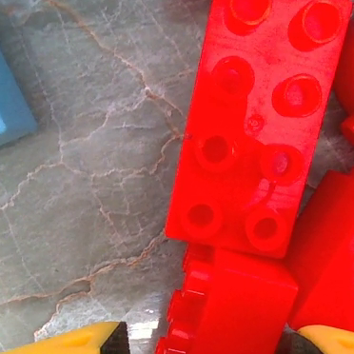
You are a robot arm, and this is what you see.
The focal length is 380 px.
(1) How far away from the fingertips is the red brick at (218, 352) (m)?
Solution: 0.004
